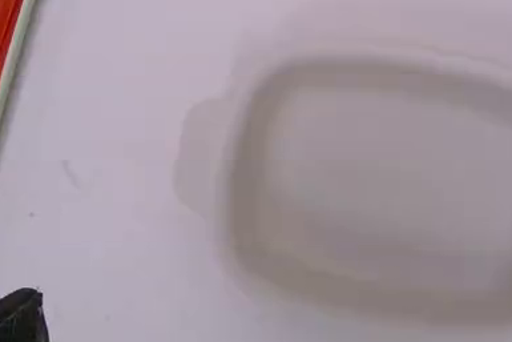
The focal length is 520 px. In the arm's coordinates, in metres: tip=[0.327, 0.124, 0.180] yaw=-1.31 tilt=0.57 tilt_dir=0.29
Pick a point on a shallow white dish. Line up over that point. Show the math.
Shallow white dish: at (400, 184)
Going straight down, the gripper lands at: (308, 226)
Error right in the picture ≈ 0.055 m
Error up in the picture ≈ 0.024 m
Picture right, in the arm's axes = (cos(yaw), sin(yaw)) = (cos(-1.31), sin(-1.31)) = (0.258, -0.966)
Picture up, in the arm's axes = (-sin(yaw), cos(yaw)) = (0.966, 0.258)
Move = error right × picture right + error up × picture up = 0.055 × (0.258, -0.966) + 0.024 × (0.966, 0.258) = (0.037, -0.047) m
New position = tip + move = (0.327, 0.124) + (0.037, -0.047) = (0.364, 0.077) m
Length of the move = √(0.037² + (-0.047)²) = 0.060 m
Lined up before the move (within 0.02 m)? 0.060 ≥ 0.02, so no
